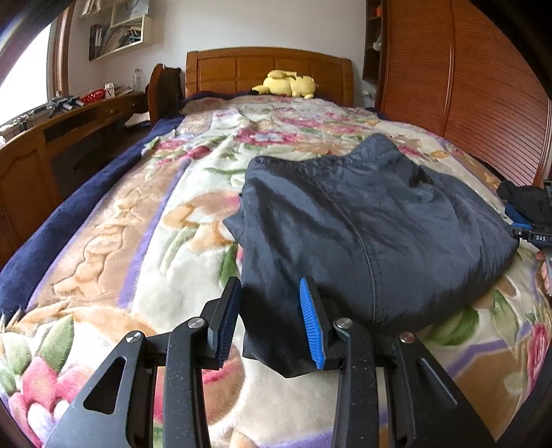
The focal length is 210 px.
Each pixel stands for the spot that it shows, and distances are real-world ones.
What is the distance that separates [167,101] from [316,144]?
97.1cm

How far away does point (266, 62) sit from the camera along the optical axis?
1317 mm

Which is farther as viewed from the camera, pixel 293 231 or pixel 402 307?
pixel 293 231

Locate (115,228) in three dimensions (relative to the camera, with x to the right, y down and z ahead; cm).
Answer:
(-22.1, -0.3, 24.9)

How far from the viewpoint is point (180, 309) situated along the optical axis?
0.537 feet

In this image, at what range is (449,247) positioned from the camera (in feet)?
0.493

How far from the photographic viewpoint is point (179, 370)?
52mm

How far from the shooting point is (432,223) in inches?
6.99

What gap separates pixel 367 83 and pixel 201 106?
61.76 inches

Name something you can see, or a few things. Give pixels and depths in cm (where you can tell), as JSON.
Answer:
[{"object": "wooden headboard", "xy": [269, 67], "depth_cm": 134.3}, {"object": "yellow plush toy", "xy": [288, 84], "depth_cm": 127.7}, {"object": "dark navy garment", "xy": [362, 221], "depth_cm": 18.6}, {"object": "wooden desk", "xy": [52, 138]}, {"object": "slatted wooden wardrobe", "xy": [466, 86]}]

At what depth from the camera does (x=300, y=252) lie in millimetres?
144

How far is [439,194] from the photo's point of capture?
7.77 inches

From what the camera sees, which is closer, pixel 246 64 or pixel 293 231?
pixel 293 231

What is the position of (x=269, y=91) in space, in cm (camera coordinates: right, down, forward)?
(0.3, -101.0, 130.3)

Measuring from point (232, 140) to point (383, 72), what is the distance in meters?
1.591

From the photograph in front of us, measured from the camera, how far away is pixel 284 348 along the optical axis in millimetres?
111

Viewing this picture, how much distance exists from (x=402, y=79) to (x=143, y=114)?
186.2 centimetres

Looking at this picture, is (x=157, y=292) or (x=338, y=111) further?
(x=338, y=111)
